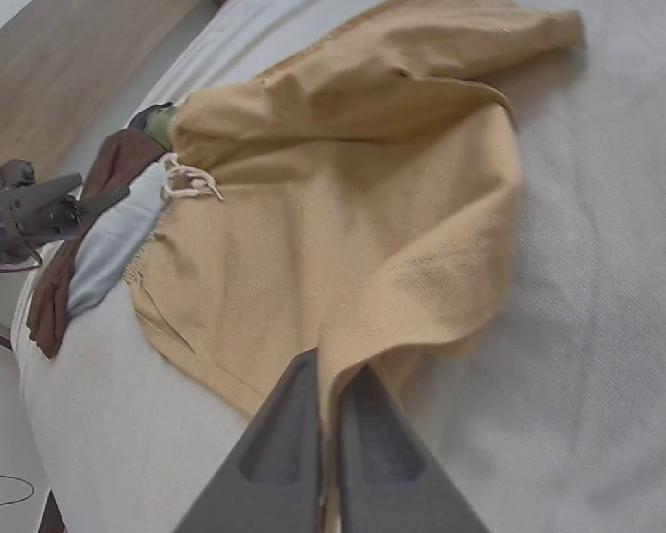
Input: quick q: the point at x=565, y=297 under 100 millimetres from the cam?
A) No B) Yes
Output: A
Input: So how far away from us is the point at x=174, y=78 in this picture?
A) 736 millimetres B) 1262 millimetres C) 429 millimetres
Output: A
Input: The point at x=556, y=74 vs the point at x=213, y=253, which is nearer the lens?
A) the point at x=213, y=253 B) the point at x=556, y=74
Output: B
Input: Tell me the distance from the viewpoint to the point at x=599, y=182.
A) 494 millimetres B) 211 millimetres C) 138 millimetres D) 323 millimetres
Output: C
